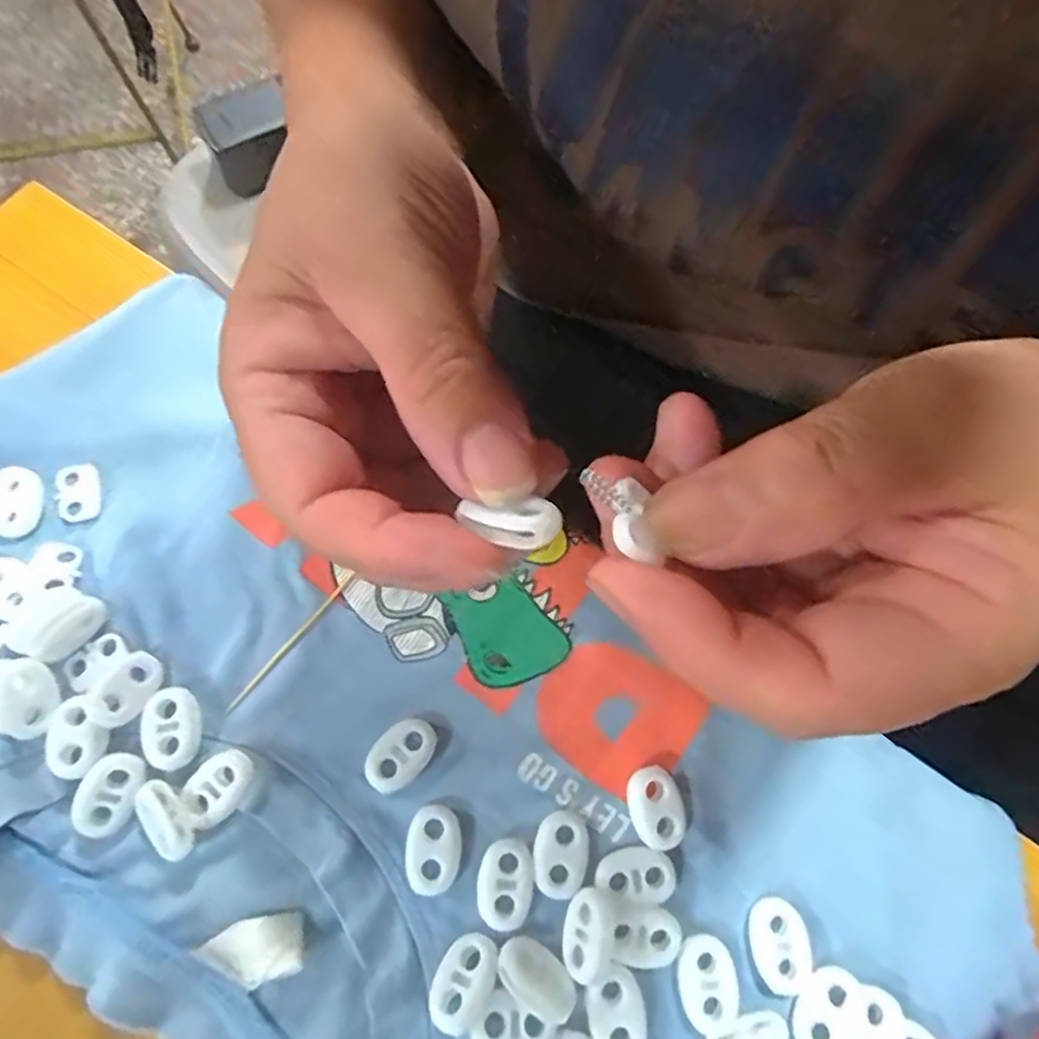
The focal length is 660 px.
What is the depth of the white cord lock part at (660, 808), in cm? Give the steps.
Edges: (647, 766), (666, 851)
Real size ≈ 2.5 cm
Size in pixels = sqrt((666 - 647)^2 + (851 - 766)^2) = 87 px
Depth = focal length * real size / size in pixels = 660 * 2.5 / 87 = 19.0 cm
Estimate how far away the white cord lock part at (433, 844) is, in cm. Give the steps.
Edges: (433, 804), (433, 896)
Real size ≈ 2.6 cm
Size in pixels = 896 - 804 = 92 px
Depth = focal length * real size / size in pixels = 660 * 2.6 / 92 = 18.7 cm
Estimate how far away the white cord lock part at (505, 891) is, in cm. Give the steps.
Edges: (505, 838), (505, 932)
Real size ≈ 2.6 cm
Size in pixels = 932 - 838 = 94 px
Depth = focal length * real size / size in pixels = 660 * 2.6 / 94 = 18.3 cm
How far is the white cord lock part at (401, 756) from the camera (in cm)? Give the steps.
Edges: (370, 785), (431, 724)
Real size ≈ 2.5 cm
Size in pixels = sqrt((431 - 370)^2 + (785 - 724)^2) = 86 px
Depth = focal length * real size / size in pixels = 660 * 2.5 / 86 = 19.2 cm
